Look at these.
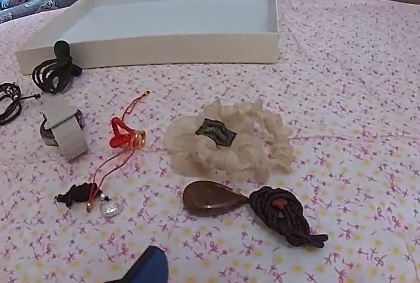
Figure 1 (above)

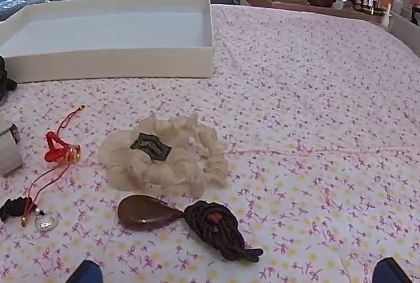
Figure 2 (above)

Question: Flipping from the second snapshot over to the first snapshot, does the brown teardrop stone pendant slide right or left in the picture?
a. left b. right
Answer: b.

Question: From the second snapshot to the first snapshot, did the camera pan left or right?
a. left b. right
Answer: a.

